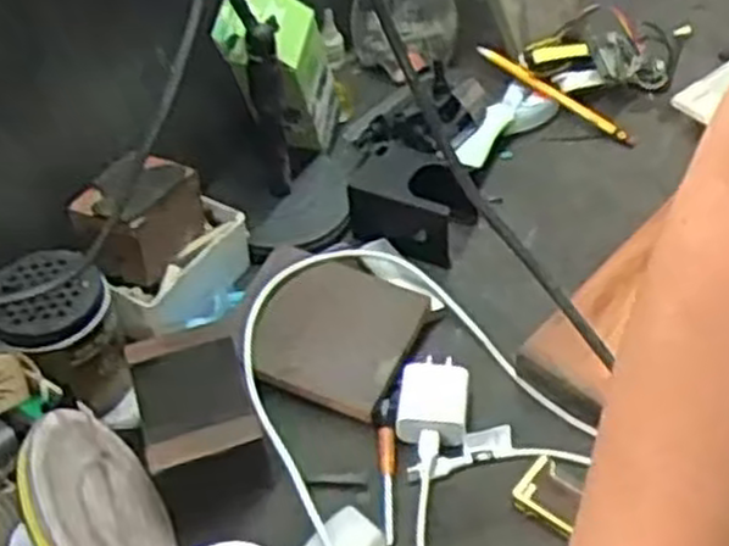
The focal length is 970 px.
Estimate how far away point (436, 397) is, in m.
0.601
